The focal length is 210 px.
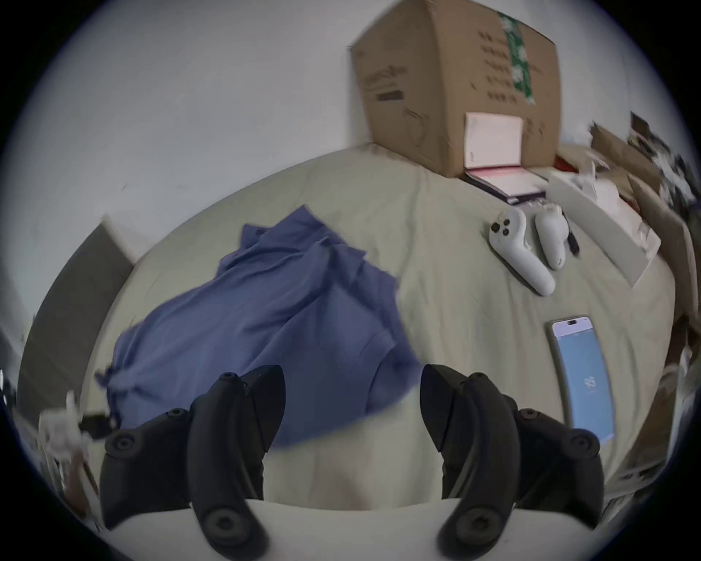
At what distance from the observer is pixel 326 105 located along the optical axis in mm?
680

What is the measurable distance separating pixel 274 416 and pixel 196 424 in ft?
0.162

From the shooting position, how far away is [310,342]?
7.89 inches

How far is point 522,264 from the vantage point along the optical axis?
197 millimetres

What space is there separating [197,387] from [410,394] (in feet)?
0.841

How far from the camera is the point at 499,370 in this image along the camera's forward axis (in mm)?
145

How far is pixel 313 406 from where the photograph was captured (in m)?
0.160

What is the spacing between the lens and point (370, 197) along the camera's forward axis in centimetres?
40.8

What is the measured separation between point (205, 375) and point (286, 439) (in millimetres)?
145

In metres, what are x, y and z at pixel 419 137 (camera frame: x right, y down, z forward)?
(0.189, -0.390, 0.458)

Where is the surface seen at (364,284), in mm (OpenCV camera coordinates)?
(16, 4, 242)

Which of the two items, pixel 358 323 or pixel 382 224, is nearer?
pixel 358 323

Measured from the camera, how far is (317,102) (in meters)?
0.664

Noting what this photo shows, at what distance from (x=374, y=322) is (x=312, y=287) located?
3.39 inches

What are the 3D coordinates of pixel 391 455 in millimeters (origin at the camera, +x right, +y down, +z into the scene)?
(33, 139, 124)

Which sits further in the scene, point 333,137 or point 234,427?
point 333,137

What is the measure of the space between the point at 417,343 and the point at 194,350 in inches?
12.10

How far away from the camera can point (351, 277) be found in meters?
0.250

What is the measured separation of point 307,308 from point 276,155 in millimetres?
860

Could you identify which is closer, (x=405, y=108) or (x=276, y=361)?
(x=276, y=361)

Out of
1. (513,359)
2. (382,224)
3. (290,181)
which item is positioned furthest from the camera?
(290,181)

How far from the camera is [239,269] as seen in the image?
31.2cm

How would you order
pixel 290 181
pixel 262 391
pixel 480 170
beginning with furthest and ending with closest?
pixel 290 181 → pixel 480 170 → pixel 262 391
